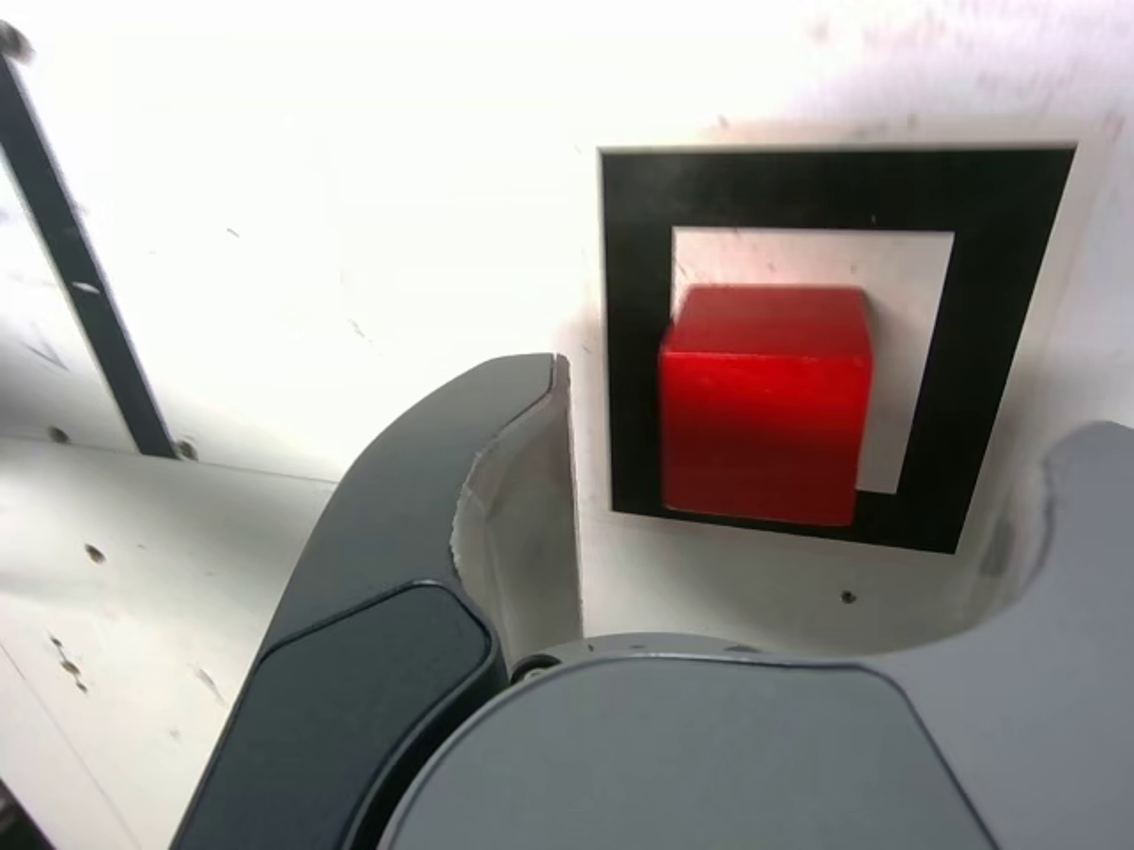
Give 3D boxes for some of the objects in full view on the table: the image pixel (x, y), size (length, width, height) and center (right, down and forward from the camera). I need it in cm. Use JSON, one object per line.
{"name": "red cube", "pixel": [764, 392], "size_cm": [4.0, 4.0, 4.1], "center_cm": [4.5, -0.8, 15.9]}

